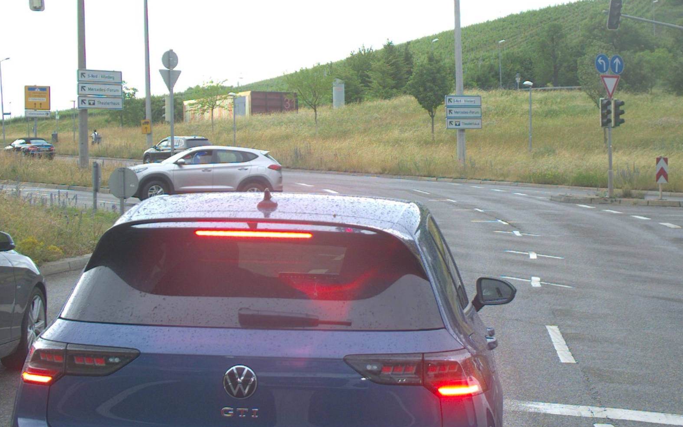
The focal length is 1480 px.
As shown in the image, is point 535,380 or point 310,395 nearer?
point 310,395

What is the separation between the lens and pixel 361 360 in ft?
15.5

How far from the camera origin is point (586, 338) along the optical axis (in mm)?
14515

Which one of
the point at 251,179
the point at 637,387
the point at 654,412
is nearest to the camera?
the point at 654,412

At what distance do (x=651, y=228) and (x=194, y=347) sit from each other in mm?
27998

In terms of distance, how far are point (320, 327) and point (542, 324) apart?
36.8 ft

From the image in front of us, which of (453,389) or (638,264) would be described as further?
(638,264)

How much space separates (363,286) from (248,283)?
39cm

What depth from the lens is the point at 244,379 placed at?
4.72 metres

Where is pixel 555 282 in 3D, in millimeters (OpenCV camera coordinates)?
(2956, 946, 20541)

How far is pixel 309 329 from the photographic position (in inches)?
191

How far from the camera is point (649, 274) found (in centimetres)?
2219

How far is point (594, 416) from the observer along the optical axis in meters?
9.86

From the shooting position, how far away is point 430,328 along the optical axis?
4851mm

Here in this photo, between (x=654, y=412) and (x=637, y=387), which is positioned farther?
(x=637, y=387)

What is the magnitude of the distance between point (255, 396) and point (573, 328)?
11.0 metres

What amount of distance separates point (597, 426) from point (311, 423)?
5020 millimetres

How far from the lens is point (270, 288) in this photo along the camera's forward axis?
195 inches

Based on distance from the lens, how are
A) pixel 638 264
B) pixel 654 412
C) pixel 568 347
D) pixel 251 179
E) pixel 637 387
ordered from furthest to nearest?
1. pixel 251 179
2. pixel 638 264
3. pixel 568 347
4. pixel 637 387
5. pixel 654 412

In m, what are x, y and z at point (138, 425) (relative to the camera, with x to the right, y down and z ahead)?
(-0.65, 0.67, 4.75)

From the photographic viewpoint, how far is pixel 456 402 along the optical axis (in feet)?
15.9

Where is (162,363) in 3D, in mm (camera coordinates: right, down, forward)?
(-576, 479, 4759)

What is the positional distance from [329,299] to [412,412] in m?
0.44
